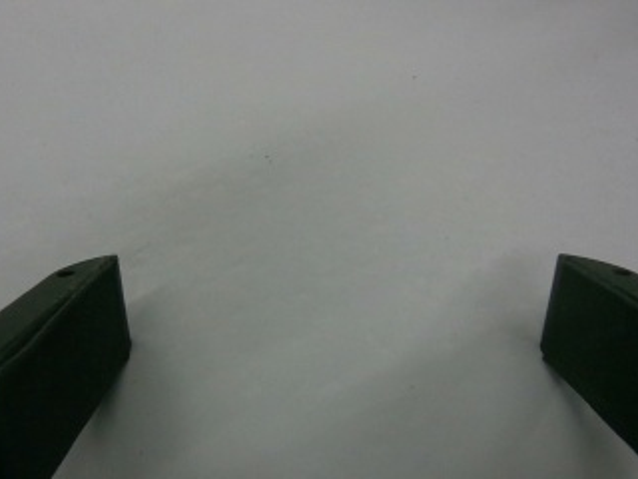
How far is pixel [54, 34] from me, looking through this camera?
A) 140 mm
B) 74 mm
C) 266 mm
D) 503 mm
A
Pixel [503, 220] or pixel [379, 80], farther from camera?
A) pixel [503, 220]
B) pixel [379, 80]
B
I need to know: is pixel [535, 192] over 60 mm from the camera?
A) Yes
B) No
A
